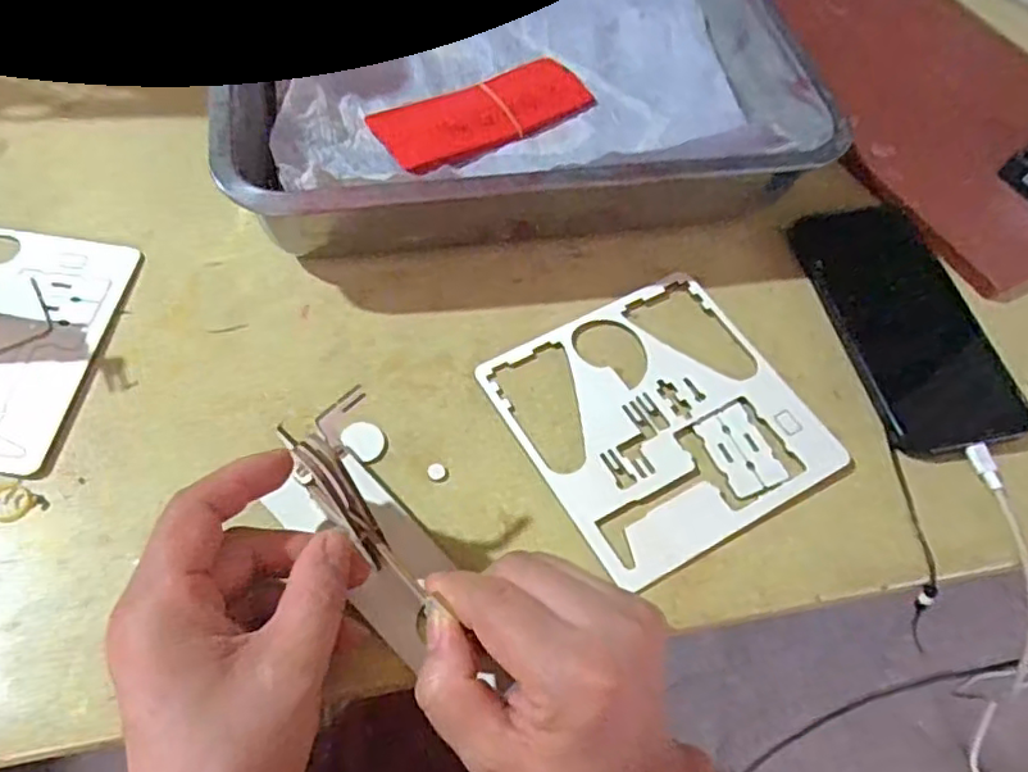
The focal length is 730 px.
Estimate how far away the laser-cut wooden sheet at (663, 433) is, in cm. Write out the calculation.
Endpoints: (581, 316), (733, 538)
Actual size ≈ 14.1 cm
Size in the image = sqrt((733 - 581)^2 + (538 - 316)^2) = 269 px
Depth = focal length * actual size / size in the image = 730 * 14.1 / 269 = 38.3 cm
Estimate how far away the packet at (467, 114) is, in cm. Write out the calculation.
Endpoints: (384, 148), (584, 83)
Actual size ≈ 13.6 cm
Size in the image = sqrt((584 - 384)^2 + (148 - 83)^2) = 210 px
Depth = focal length * actual size / size in the image = 730 * 13.6 / 210 = 47.3 cm
